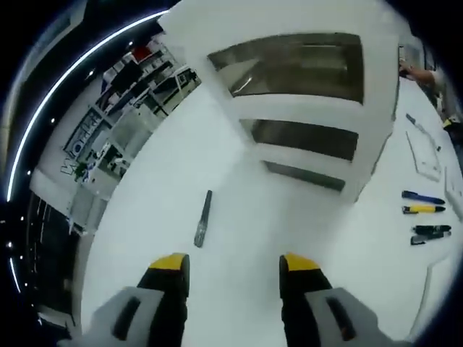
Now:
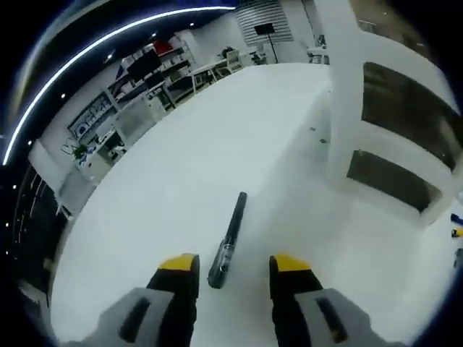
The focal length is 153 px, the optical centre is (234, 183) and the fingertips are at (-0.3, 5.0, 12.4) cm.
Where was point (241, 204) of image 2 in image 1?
[208, 199]
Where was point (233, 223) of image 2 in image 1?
[204, 213]
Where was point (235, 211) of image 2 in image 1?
[205, 205]
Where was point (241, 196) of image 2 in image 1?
[209, 193]
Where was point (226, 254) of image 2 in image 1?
[200, 233]
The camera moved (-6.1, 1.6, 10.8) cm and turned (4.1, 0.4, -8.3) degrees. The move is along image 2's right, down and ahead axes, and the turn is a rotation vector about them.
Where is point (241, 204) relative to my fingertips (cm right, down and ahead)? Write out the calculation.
In image 1: (208, 199)
Lens distortion: small
Corrected for the turn = (208, 199) rotated by (-4.1, -0.4, 8.3) degrees = (204, 206)
Disparity in x = 204 - 241 = -37 px
Pixels from centre = 204 - 234 = -30 px
Depth = (focal length · move right - pixels from centre · move ahead) / disparity = (153 · (-6.1) - (-30) · 10.8) / (-37) = (-933.3 - (-324)) / (-37) = -609.3 / (-37) = 16.5 cm
Right of the camera = (x - centre x) · depth / focal length = (241 - 234) · 16.5 / 153 = 0.8 cm
Down from the camera = (y - centre y) · depth / focal length = (204 - 183) · 16.5 / 153 = 2.3 cm
Offset = (right, down, depth) - fingertips = (0.8, 2.3, 16.5) - (-0.3, 5.0, 12.4) = (1.1, -2.7, 4.1) cm
Between the fingers? no
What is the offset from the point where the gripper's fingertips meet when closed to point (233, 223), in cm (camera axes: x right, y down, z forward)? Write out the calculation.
In image 1: (204, 213)
Lens distortion: small
Corrected for the turn = (204, 213) rotated by (-4.1, -0.4, 8.3) degrees = (198, 220)
Disparity in x = 198 - 233 = -35 px
Pixels from centre = 198 - 234 = -36 px
Depth = (focal length · move right - pixels from centre · move ahead) / disparity = (153 · (-6.1) - (-36) · 10.8) / (-35) = (-933.3 - (-388.8)) / (-35) = -544.5 / (-35) = 15.6 cm
Right of the camera = (x - centre x) · depth / focal length = (233 - 234) · 15.6 / 153 = -0.1 cm
Down from the camera = (y - centre y) · depth / focal length = (223 - 183) · 15.6 / 153 = 4.1 cm
Offset = (right, down, depth) - fingertips = (-0.1, 4.1, 15.6) - (-0.3, 5.0, 12.4) = (0.2, -0.9, 3.2) cm
Between the fingers? no
